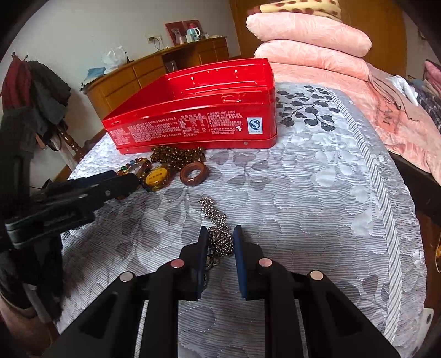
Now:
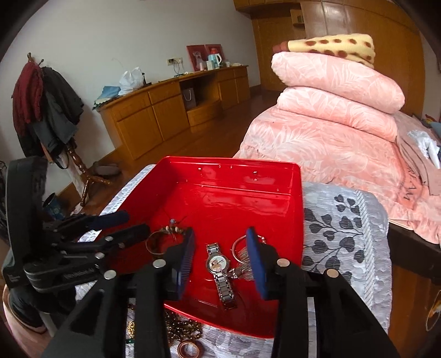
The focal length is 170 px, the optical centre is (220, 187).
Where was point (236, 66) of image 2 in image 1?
[215, 38]
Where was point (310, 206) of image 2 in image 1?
[283, 89]
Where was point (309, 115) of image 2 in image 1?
[284, 62]
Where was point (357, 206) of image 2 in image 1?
[325, 91]
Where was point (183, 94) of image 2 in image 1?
[166, 66]
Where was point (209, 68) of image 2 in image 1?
[188, 41]
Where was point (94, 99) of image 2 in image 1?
[80, 81]
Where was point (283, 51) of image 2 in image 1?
[256, 13]
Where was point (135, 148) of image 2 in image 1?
hidden
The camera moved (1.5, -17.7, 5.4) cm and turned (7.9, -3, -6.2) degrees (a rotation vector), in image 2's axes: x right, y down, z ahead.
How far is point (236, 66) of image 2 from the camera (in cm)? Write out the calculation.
In image 1: (215, 38)
Lens distortion: too large to triangulate
Depth ≈ 203.2 cm
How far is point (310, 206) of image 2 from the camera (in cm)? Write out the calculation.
In image 1: (283, 89)
Lens distortion: too large to triangulate
Depth ≈ 25.4 cm
